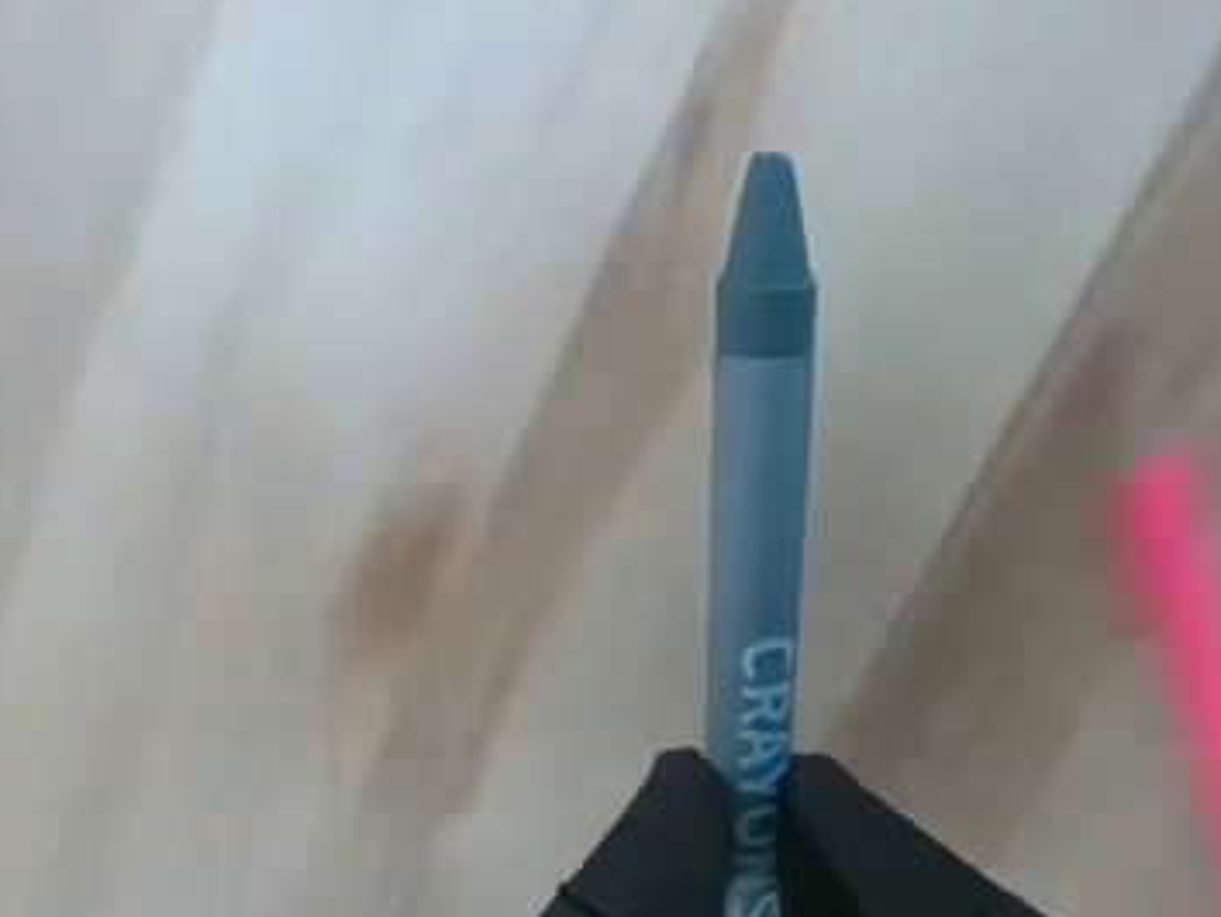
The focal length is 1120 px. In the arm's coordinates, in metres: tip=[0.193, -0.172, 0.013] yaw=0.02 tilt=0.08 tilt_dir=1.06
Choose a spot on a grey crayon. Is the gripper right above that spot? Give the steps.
Grey crayon: pixel (757, 708)
Where the gripper would land: (724, 724)
Error right in the image ≈ -0.001 m
Error up in the image ≈ 0.015 m
Image right, in the arm's axes = (cos(yaw), sin(yaw)) = (cos(0.02), sin(0.02)) = (1.000, 0.020)
Image up, in the arm's axes = (-sin(yaw), cos(yaw)) = (-0.020, 1.000)
Move = error right × image right + error up × image up = -0.001 × (1.000, 0.020) + 0.015 × (-0.020, 1.000) = (-0.001, 0.015) m
New position = tip + move = (0.193, -0.172) + (-0.001, 0.015) = (0.192, -0.157) m
Distance to move = √((-0.001)² + 0.015²) = 0.015 m
Lined up (within 0.02 m)? 0.015 < 0.02, so yes
